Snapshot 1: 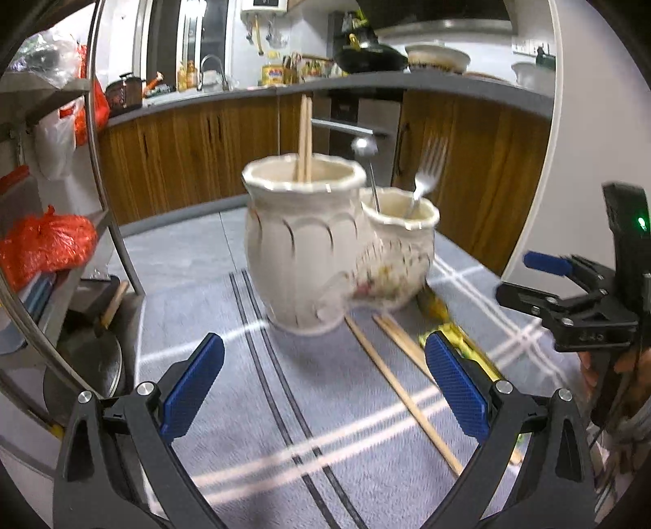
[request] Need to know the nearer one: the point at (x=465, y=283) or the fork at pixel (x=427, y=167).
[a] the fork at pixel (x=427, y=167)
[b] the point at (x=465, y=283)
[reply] [a]
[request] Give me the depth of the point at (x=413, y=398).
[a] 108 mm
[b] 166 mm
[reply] [b]
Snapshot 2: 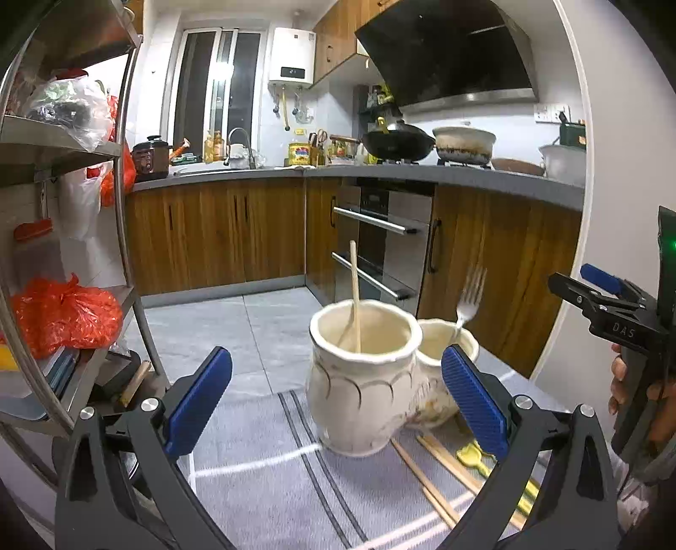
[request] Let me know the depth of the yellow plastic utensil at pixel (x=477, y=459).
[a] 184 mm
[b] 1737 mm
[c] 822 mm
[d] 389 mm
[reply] [a]
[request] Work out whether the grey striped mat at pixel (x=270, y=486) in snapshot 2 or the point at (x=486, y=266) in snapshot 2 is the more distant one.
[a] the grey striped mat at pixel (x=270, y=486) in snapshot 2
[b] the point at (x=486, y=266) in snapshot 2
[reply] [b]
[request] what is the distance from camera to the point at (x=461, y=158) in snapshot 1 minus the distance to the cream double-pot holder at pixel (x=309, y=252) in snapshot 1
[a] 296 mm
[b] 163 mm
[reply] [a]
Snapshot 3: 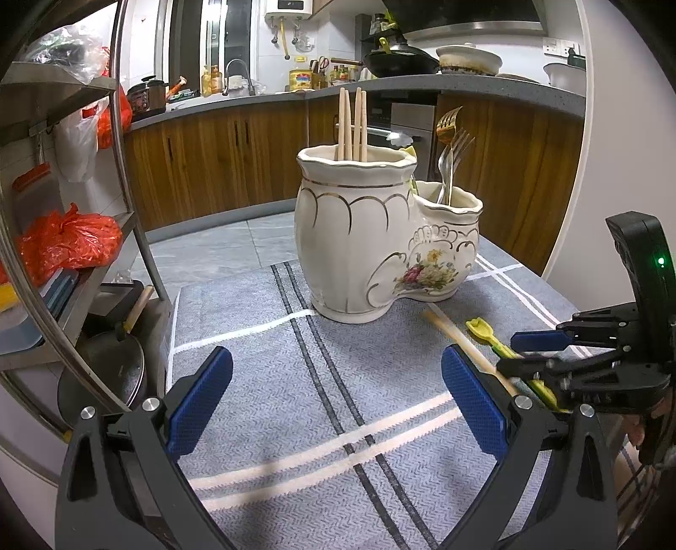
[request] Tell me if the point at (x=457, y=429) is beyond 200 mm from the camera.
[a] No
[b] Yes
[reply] [a]
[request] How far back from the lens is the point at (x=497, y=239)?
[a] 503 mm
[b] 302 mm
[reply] [a]
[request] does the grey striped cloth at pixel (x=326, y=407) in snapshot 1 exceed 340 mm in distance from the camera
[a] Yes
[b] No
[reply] [b]
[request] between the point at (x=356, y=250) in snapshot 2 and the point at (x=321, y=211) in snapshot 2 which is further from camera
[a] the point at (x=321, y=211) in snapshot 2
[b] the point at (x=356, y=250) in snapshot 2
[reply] [a]
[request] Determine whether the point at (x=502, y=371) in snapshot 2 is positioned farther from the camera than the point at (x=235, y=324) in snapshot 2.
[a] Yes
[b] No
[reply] [b]
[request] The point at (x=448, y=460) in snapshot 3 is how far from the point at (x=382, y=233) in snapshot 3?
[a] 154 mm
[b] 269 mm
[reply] [a]
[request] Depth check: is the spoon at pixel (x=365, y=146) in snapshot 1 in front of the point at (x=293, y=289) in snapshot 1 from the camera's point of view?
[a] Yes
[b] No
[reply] [b]
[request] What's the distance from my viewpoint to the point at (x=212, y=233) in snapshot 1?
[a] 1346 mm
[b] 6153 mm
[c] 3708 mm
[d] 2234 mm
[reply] [a]
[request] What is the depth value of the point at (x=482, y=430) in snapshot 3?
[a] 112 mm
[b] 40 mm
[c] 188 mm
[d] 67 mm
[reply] [d]
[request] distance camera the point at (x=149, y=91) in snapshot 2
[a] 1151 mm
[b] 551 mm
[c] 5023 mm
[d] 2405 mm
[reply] [a]
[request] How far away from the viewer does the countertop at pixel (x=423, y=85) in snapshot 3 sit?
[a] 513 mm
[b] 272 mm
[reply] [a]
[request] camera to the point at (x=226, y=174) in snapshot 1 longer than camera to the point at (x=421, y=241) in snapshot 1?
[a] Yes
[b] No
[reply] [a]
